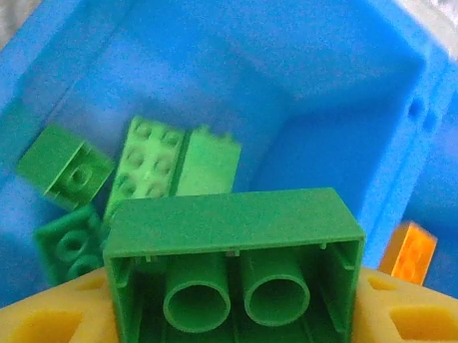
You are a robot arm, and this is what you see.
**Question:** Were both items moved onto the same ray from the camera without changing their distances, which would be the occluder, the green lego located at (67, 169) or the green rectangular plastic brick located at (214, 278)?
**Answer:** The green rectangular plastic brick.

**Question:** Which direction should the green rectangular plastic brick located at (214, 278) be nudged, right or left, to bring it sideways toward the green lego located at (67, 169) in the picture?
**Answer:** Left.

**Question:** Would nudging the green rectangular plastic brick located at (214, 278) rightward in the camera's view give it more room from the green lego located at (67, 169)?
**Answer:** Yes.

